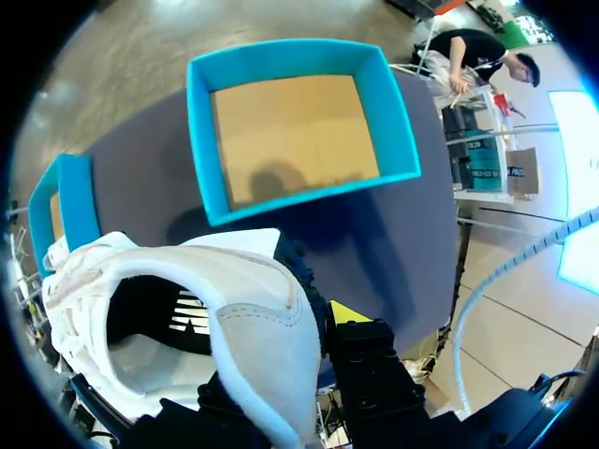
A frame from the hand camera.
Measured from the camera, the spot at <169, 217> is 13.9 inches away.
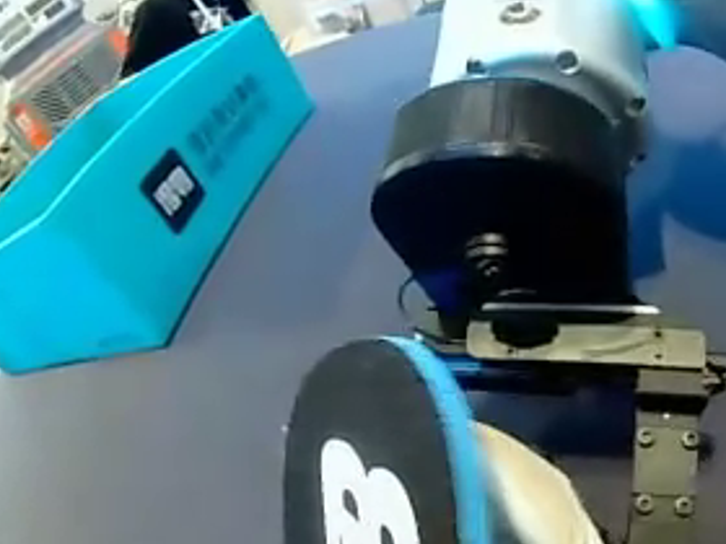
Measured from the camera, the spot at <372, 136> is 20.2 inches away.
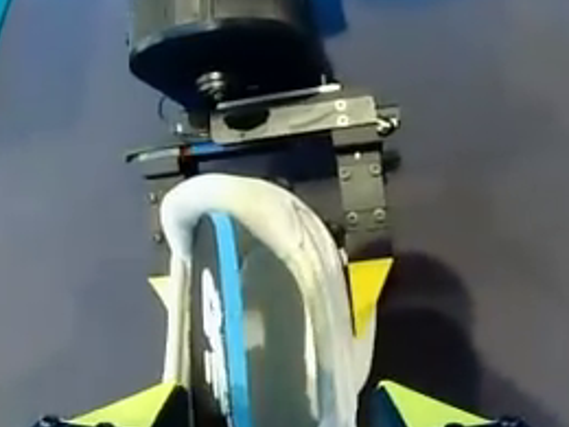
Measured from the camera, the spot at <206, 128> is 8.5 inches away.
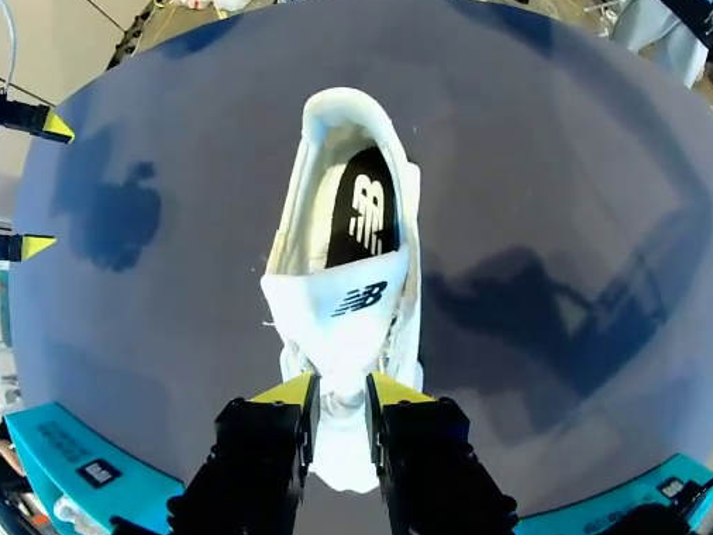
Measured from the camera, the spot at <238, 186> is 10.4 inches away.
